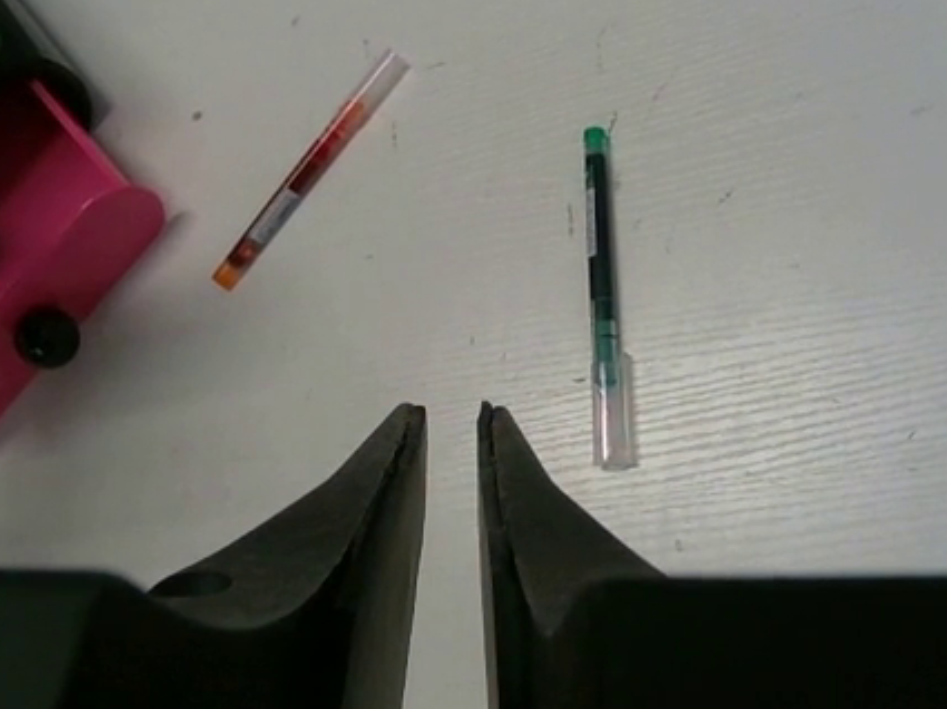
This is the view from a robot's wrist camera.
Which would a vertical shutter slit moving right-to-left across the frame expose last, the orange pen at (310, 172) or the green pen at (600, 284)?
the orange pen

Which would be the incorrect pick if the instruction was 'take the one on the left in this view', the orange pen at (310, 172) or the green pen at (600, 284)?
the green pen

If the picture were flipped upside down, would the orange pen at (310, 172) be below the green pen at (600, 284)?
yes

